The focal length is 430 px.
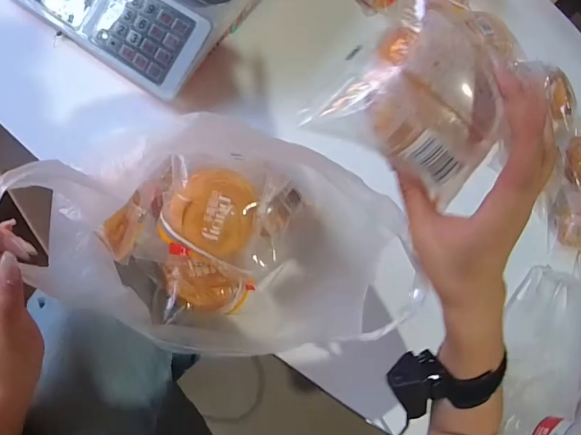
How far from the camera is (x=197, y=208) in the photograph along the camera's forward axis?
13.97 inches

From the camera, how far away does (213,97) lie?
492mm

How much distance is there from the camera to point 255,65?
1.687 feet

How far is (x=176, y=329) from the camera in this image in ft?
1.181

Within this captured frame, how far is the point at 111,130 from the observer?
0.465 m

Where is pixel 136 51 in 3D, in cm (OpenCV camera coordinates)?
(-17.1, -18.8, 44.1)

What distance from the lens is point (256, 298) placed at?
46.9cm

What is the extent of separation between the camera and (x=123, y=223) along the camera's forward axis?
35.7 cm

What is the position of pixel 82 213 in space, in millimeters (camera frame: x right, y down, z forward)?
(-150, 0, 290)

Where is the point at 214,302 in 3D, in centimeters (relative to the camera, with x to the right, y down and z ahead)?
(-6.7, 7.9, 39.1)

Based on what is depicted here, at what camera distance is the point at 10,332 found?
0.213 meters

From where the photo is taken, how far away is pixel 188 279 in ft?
1.266
